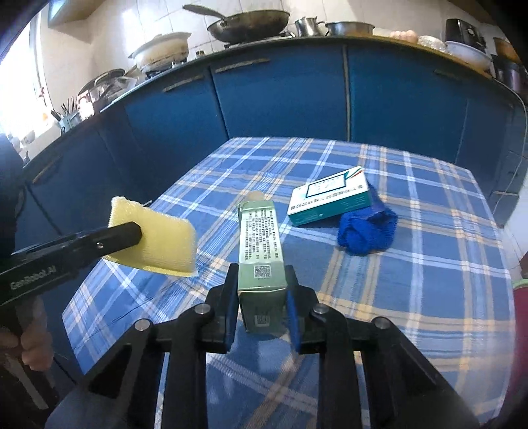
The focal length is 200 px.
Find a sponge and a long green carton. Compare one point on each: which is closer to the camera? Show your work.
Sponge: at (164, 244), depth ≈ 15.3 cm
Long green carton: at (260, 238), depth ≈ 12.3 cm
Compare the depths: 12.3 < 15.3
Closer: long green carton
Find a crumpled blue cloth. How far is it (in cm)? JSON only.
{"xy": [366, 234], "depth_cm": 17.0}
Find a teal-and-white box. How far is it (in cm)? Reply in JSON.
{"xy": [330, 197], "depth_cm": 19.4}
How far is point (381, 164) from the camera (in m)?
0.286
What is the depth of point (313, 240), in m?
0.206
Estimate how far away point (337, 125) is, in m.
0.526
